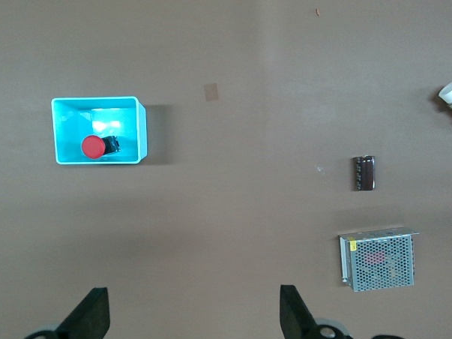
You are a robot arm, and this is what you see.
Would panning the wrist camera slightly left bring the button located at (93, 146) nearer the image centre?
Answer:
Yes
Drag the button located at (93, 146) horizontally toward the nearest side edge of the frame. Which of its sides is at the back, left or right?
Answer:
Right
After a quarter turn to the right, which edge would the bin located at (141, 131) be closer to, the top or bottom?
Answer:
Top
